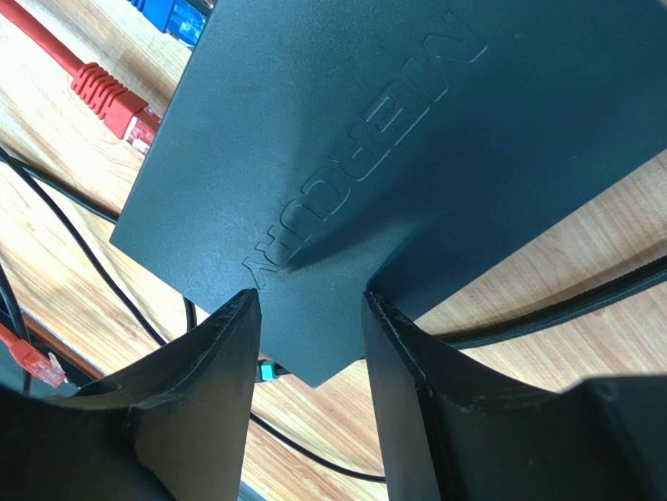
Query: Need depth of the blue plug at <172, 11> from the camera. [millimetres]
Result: 120 mm
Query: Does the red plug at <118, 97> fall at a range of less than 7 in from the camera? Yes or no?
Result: yes
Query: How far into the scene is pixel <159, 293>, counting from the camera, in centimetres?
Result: 22 cm
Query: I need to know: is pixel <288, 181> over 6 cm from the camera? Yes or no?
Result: yes
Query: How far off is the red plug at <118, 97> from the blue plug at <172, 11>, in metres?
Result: 0.04 m
